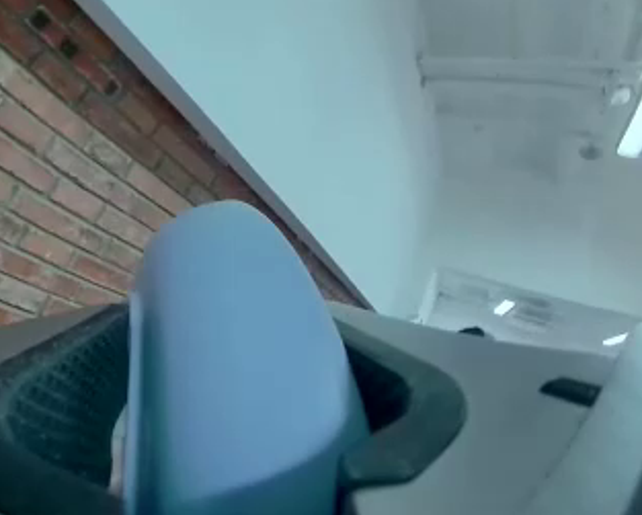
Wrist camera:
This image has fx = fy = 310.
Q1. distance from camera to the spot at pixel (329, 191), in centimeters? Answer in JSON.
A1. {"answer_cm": 118.9}

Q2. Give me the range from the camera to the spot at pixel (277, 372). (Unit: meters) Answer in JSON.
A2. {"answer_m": 0.090}

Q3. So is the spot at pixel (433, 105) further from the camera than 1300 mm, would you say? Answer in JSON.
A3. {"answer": true}

